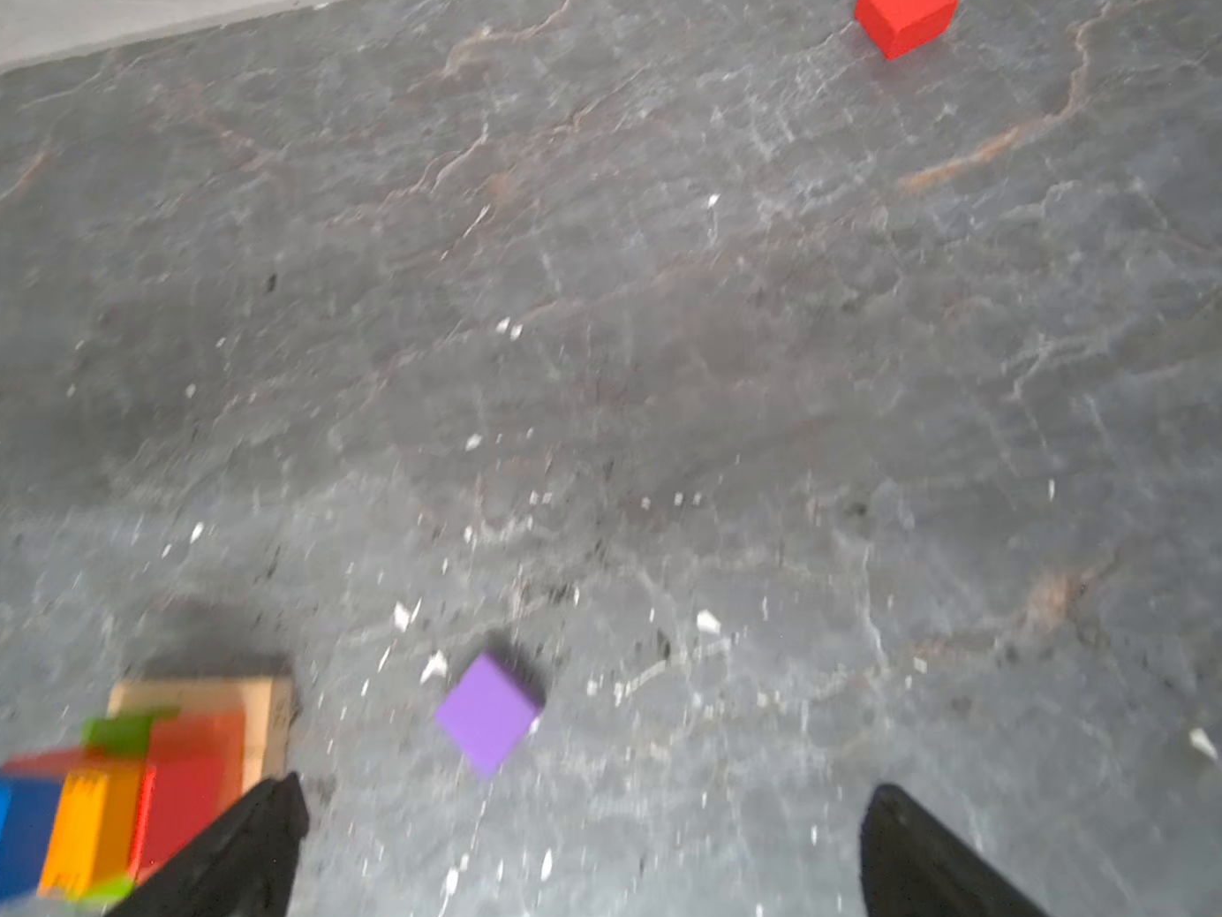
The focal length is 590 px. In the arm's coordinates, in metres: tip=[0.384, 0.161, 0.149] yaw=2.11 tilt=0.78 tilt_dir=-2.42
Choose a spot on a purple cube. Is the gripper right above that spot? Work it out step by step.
Purple cube: pixel (490, 713)
Spot straight below the gripper: (638, 723)
Offset right in the image: about -0.054 m
Offset up in the image: about 0.004 m
Image right, in the arm's axes = (cos(yaw), sin(yaw)) = (cos(2.11), sin(2.11)) = (-0.513, 0.858)
Image up, in the arm's axes = (-sin(yaw), cos(yaw)) = (-0.858, -0.513)
Move = offset right * image right + offset up * image up = -0.054 * (-0.513, 0.858) + 0.004 * (-0.858, -0.513) = (0.024, -0.048) m
Goal = tip + move = (0.384, 0.161) + (0.024, -0.048) = (0.408, 0.113) m
Length of the move = sqrt(0.024^2 + (-0.048)^2) = 0.054 m
Lined up (within 0.02 m)? 0.054 >= 0.02, so no
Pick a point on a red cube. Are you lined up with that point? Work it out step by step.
Red cube: pixel (905, 6)
Spot straight below the gripper: (638, 723)
Offset right in the image: about 0.131 m
Offset up in the image: about 0.282 m
Image right, in the arm's axes = (cos(yaw), sin(yaw)) = (cos(2.11), sin(2.11)) = (-0.513, 0.858)
Image up, in the arm's axes = (-sin(yaw), cos(yaw)) = (-0.858, -0.513)
Move = offset right * image right + offset up * image up = 0.131 * (-0.513, 0.858) + 0.282 * (-0.858, -0.513) = (-0.309, -0.032) m
Goal = tip + move = (0.384, 0.161) + (-0.309, -0.032) = (0.075, 0.129) m
Length of the move = sqrt((-0.309)^2 + (-0.032)^2) = 0.311 m
Lined up (within 0.02 m)? 0.311 >= 0.02, so no
